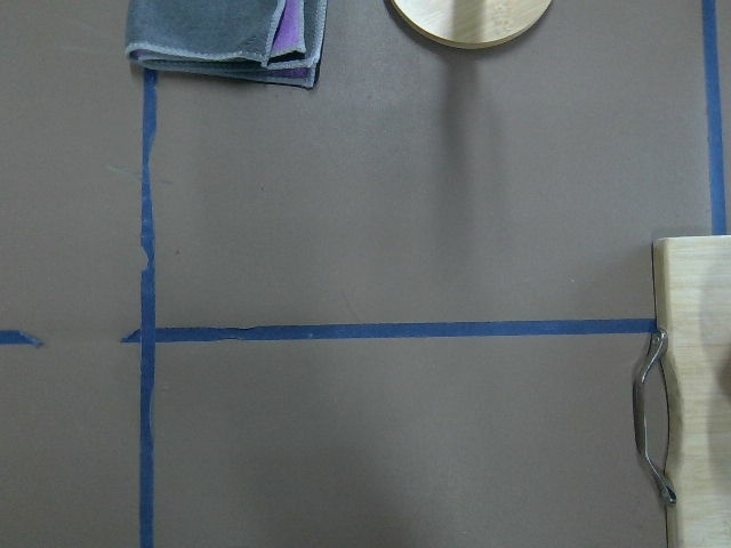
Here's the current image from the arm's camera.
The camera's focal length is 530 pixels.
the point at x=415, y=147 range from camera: 37.5 cm
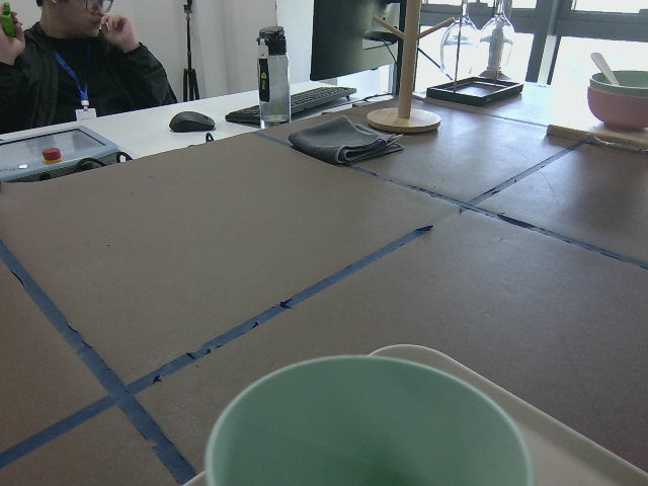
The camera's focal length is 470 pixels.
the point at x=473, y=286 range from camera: 38.5 cm
